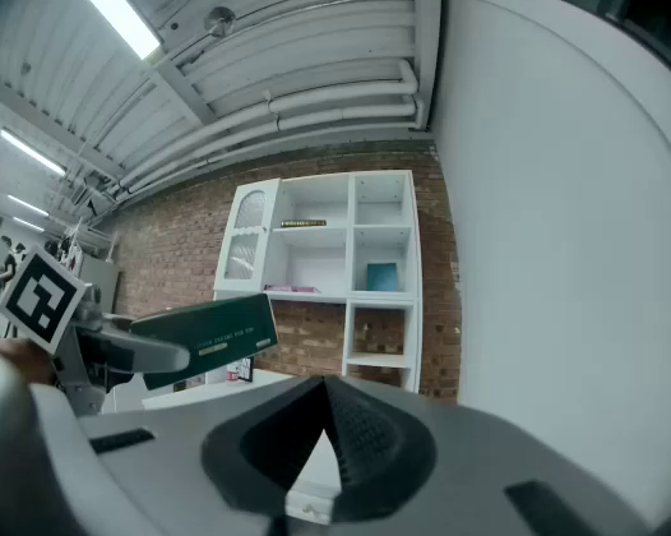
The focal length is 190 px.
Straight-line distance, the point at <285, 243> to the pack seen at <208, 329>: 953 mm.
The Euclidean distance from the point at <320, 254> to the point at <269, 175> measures 923 mm.
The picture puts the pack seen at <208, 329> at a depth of 172 mm.
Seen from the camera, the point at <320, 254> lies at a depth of 1130 mm.
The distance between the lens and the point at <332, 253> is 1118 mm.
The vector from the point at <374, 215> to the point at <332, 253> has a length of 347 mm.
